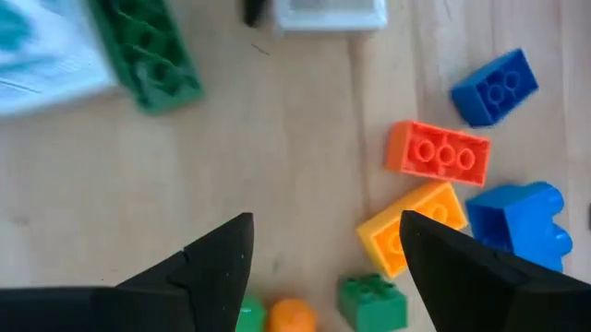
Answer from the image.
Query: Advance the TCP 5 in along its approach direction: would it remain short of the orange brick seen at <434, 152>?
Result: no
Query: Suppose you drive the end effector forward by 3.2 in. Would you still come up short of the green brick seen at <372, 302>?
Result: no
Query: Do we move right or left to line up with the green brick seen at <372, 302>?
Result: right
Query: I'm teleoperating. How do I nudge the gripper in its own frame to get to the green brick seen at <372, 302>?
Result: 1.2 in to the right / 2.8 in down / 1.3 in forward
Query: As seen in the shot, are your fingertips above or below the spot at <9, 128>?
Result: below
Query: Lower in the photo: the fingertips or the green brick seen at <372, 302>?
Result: the green brick seen at <372, 302>
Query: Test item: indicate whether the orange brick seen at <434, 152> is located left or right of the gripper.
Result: right
